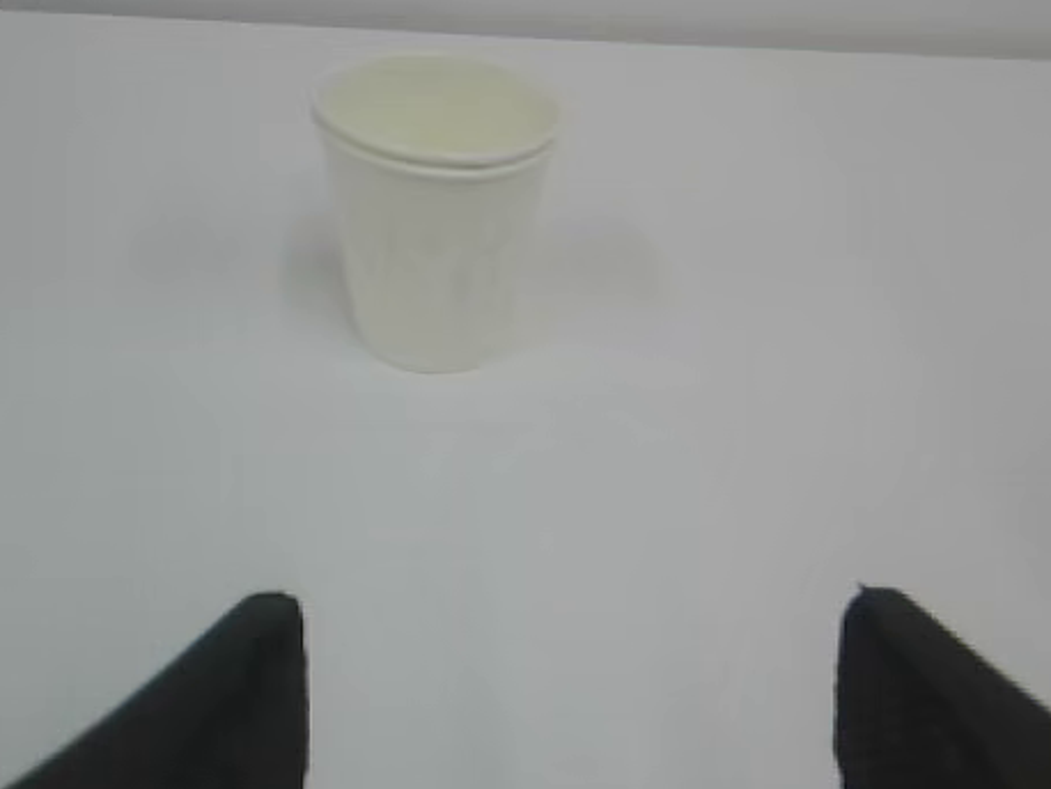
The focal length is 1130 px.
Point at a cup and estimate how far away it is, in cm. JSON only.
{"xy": [444, 166], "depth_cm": 32.3}
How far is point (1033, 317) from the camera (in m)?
0.450
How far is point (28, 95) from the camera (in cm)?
49.0
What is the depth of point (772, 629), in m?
0.313
